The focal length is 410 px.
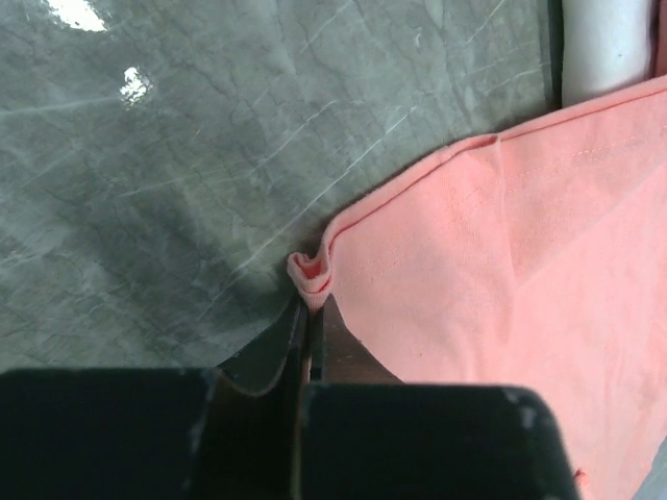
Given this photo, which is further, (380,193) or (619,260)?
(619,260)

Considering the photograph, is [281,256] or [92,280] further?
[281,256]

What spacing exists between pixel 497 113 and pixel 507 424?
0.564 ft

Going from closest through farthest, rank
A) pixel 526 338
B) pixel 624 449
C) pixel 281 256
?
pixel 281 256 < pixel 526 338 < pixel 624 449

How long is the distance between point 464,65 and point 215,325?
13.5cm

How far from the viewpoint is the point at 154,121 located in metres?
0.108

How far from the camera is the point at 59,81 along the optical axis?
95 mm

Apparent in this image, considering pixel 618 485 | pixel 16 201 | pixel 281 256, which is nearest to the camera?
pixel 16 201

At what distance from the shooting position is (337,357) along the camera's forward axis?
3.43 inches

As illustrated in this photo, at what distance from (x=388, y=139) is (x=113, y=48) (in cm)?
9.1

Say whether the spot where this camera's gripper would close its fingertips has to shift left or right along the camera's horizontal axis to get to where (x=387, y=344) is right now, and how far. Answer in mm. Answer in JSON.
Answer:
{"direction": "right", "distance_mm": 31}

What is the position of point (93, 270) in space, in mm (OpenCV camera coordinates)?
(-66, 5, 112)

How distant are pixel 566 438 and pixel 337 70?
0.376 metres

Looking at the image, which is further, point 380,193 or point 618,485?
point 618,485

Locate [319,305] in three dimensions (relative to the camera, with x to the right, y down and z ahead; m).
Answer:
(-0.004, 0.017, 0.131)

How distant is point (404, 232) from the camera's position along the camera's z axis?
0.167 metres

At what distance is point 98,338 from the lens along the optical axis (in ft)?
0.391

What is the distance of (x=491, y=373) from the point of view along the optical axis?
23.6 centimetres

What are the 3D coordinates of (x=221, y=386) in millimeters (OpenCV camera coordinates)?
(-11, 13, 40)

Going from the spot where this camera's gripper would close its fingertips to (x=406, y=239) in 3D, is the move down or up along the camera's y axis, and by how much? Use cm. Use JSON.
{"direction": "up", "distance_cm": 2.3}

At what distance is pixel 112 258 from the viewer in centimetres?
11.4

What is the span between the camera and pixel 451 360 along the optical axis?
209 millimetres

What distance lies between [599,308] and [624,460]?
320 mm

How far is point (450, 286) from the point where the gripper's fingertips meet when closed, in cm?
7.2

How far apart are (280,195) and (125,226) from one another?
48mm

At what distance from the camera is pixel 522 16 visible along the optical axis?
6.47 inches

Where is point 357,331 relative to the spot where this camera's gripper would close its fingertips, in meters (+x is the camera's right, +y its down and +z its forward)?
(0.017, 0.016, 0.023)
